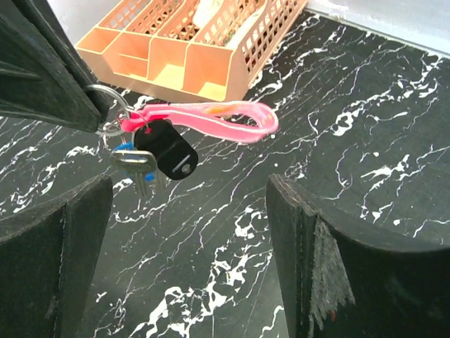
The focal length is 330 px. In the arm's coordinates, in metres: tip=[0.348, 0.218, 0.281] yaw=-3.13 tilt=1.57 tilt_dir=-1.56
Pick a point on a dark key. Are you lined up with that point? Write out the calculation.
Dark key: at (177, 158)
Where the gripper would land if it went straight down: (267, 308)
Gap right in the image: about -0.012 m
Gap up in the image: about 0.025 m
Image right, in the arm's axes = (cos(yaw), sin(yaw)) = (cos(-3.13), sin(-3.13)) = (-1.000, -0.012)
Image up, in the arm's axes = (-sin(yaw), cos(yaw)) = (0.012, -1.000)
Move = gap right * image right + gap up * image up = -0.012 * (-1.000, -0.012) + 0.025 * (0.012, -1.000) = (0.012, -0.025) m
New position = tip + move = (0.348, 0.218) + (0.012, -0.025) = (0.360, 0.193) m
Length of the move = sqrt(0.012^2 + (-0.025)^2) = 0.028 m
Lined up (within 0.02 m)? 0.028 >= 0.02, so no
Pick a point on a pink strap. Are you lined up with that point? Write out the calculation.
Pink strap: at (199, 116)
Where the gripper would land if it went straight down: (267, 308)
Gap right in the image: about 0.005 m (measured in the arm's xy plane; from this camera angle, the point appears left of the landing spot)
Gap up in the image: about 0.044 m
Image right, in the arm's axes = (cos(yaw), sin(yaw)) = (cos(-3.13), sin(-3.13)) = (-1.000, -0.012)
Image up, in the arm's axes = (-sin(yaw), cos(yaw)) = (0.012, -1.000)
Move = gap right * image right + gap up * image up = 0.005 * (-1.000, -0.012) + 0.044 * (0.012, -1.000) = (-0.004, -0.044) m
New position = tip + move = (0.348, 0.218) + (-0.004, -0.044) = (0.344, 0.174) m
Length of the move = sqrt((-0.004)^2 + (-0.044)^2) = 0.044 m
Lined up (within 0.02 m)? 0.044 >= 0.02, so no
